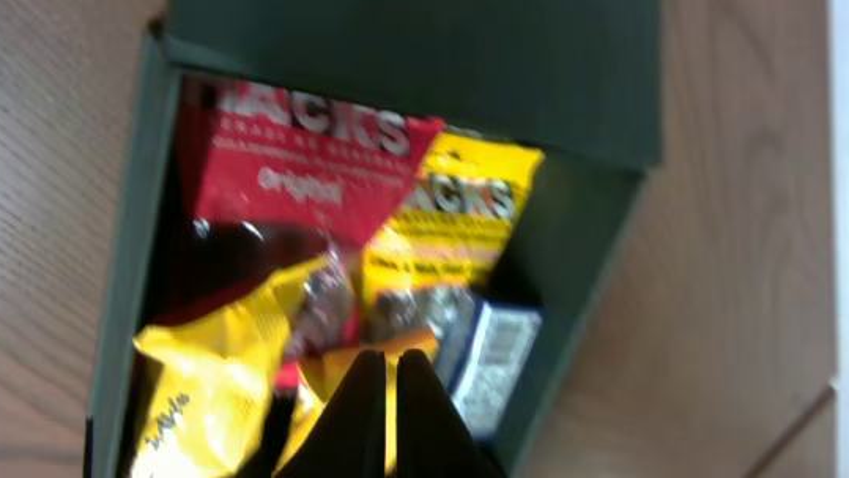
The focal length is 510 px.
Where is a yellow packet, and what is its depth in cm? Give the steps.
Location: (218, 354)
Endpoints: (137, 335), (273, 384)
Size in the image = √((273 − 137)² + (384 − 335)²) = 145 px
Actual size ≈ 4.5 cm
Depth = focal length × actual size ÷ size in the image = 510 × 4.5 ÷ 145 = 15.8 cm
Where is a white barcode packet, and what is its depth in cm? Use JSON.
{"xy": [490, 335], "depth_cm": 23.6}
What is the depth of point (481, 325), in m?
0.23
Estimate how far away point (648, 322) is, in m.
0.42
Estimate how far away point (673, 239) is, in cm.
38.7
